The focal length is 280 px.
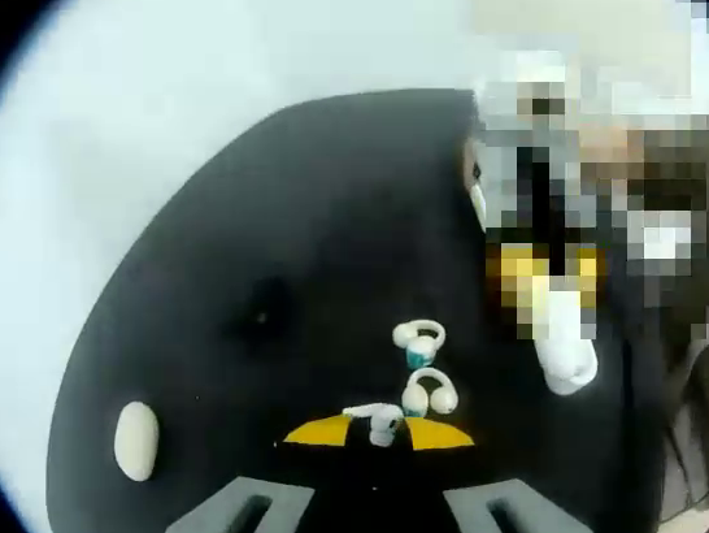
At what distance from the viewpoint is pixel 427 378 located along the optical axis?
0.131m

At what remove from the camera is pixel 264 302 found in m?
0.196

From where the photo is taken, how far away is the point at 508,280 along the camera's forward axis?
138mm

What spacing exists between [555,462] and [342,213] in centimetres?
24.4

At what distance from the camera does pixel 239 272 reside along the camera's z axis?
22.8 centimetres

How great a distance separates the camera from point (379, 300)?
175 mm

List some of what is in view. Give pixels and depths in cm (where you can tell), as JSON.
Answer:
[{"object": "counter", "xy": [281, 230], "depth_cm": 25.1}, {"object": "closed white case", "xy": [135, 440]}]

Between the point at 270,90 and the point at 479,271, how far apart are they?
735 mm

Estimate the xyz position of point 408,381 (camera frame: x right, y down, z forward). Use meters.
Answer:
(0.026, 0.057, 0.126)

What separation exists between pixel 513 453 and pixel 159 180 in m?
0.610

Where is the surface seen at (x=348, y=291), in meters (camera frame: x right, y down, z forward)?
(-0.004, 0.017, 0.186)

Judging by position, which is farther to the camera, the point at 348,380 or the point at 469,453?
the point at 348,380

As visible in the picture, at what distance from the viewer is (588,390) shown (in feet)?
0.325

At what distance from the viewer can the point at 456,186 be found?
9.40 inches

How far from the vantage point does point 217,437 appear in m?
0.134

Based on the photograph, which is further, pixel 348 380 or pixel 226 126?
pixel 226 126

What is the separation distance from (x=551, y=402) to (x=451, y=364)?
0.063 metres

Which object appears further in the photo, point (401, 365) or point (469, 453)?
point (401, 365)
